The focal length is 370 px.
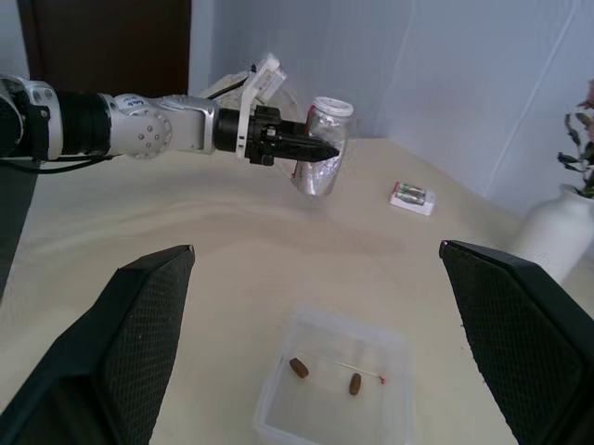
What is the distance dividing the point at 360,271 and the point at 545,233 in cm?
23.9

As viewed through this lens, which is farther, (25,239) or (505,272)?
(25,239)

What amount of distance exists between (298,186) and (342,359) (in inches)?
8.33

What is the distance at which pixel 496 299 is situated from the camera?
78mm

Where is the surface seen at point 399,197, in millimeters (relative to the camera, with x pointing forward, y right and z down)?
(626, 181, -44)

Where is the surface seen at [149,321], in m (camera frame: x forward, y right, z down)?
(0.072, -0.028, 0.019)

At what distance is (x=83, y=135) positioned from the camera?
0.32 meters

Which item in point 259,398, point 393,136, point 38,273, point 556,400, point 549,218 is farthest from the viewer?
point 393,136

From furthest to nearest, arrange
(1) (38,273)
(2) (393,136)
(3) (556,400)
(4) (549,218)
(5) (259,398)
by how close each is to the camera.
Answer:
(2) (393,136), (4) (549,218), (1) (38,273), (5) (259,398), (3) (556,400)

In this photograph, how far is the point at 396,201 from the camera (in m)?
0.63

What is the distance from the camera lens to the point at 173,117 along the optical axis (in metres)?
0.37

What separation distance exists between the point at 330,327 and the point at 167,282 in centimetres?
28.9

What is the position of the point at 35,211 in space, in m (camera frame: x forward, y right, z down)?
(0.420, -0.297, -0.012)

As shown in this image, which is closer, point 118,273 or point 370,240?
point 118,273

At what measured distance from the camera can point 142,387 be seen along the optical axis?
6.8cm

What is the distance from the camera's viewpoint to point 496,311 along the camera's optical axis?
0.08m

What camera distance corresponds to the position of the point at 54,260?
36.1 centimetres

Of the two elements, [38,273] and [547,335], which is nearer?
[547,335]

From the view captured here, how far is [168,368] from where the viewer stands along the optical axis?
0.08 meters

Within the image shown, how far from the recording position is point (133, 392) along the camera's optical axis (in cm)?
6.4

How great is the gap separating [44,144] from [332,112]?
0.899ft

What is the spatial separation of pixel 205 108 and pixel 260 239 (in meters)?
0.17

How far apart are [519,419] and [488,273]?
2.9 centimetres
